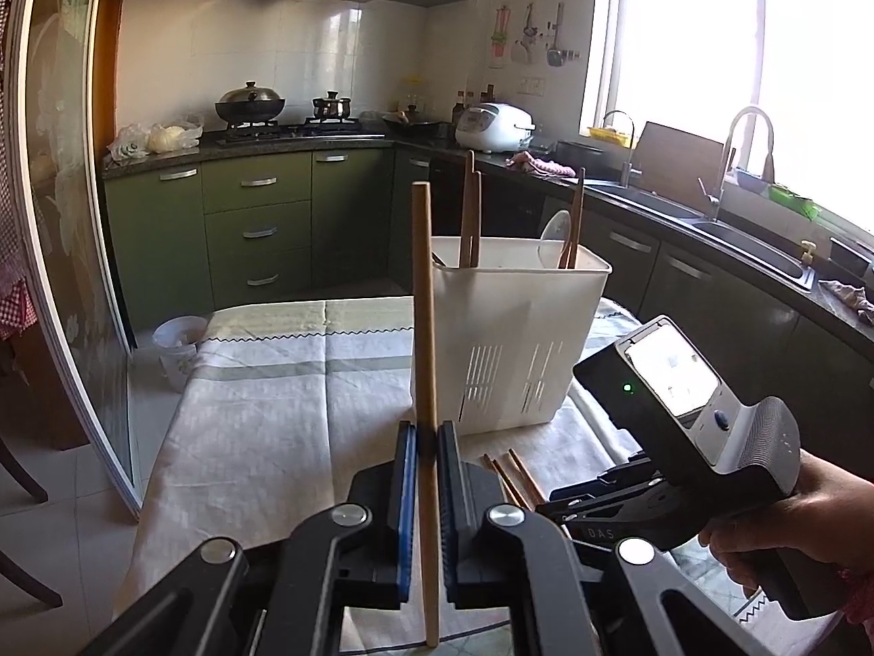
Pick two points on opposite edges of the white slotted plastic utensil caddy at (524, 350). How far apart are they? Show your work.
Physical span ≈ 16.3 cm
Opposite edges: (520, 239), (527, 425)
Apparent span = √((527 − 520)² + (425 − 239)²) = 186 px
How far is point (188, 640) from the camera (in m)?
0.043
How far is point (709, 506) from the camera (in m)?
0.142
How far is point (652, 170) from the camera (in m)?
1.280
